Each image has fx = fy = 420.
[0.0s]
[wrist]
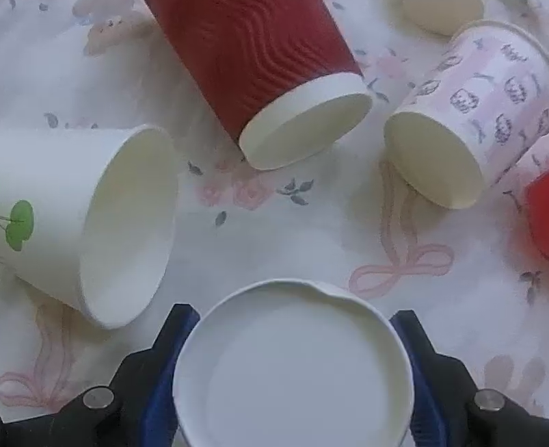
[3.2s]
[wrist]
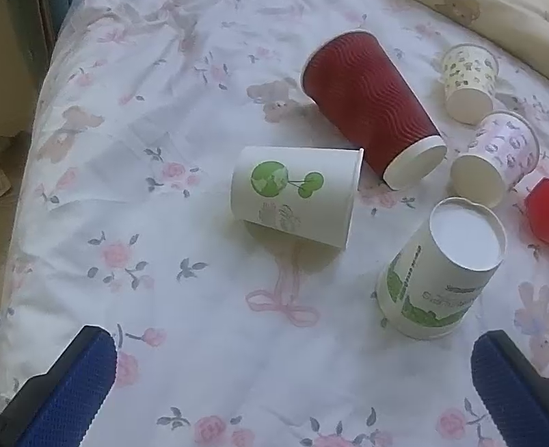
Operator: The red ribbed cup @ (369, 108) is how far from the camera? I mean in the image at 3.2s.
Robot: 32.3 centimeters, roughly.
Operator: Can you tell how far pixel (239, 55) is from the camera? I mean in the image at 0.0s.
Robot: 15.3 centimeters.
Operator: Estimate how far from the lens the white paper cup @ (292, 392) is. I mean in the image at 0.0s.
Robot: Approximately 8.4 centimeters.
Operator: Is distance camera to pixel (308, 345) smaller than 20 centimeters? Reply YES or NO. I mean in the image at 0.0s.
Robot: YES
